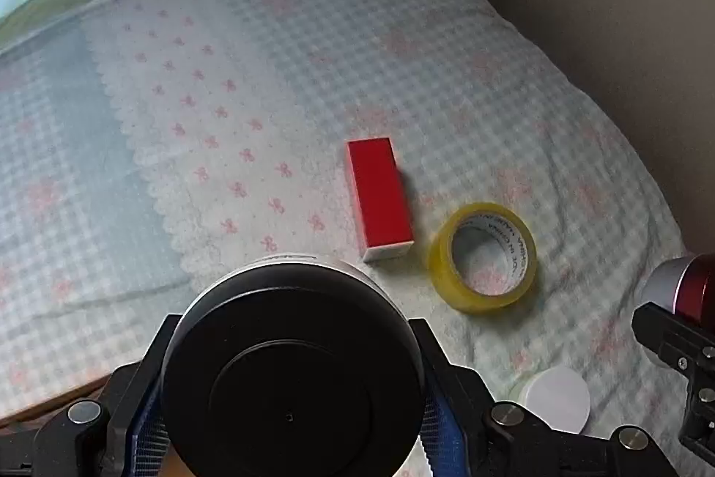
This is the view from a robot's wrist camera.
Q: If the photo were cut vertically halfway between the black-lidded jar and the yellow tape roll, would the yellow tape roll be on the right or left piece?
A: right
Q: Suppose a depth-based mist overlay is applied to the picture. Which of the white round lid or the black-lidded jar would be hidden more by the mist?
A: the white round lid
Q: Nudging the yellow tape roll so it sits nearer the image's vertical centre line means moving it which way, right or left?
A: left
Q: Would a camera move just long enough to touch the yellow tape roll be too short to touch the black-lidded jar?
A: no
Q: If you scanned the image starting at its left edge, which would you reach last, the white round lid or the black-lidded jar?
A: the white round lid
Q: Were the photo printed and hung upside down on a wall, which of the white round lid or the yellow tape roll would be seen nearer the floor?
A: the yellow tape roll
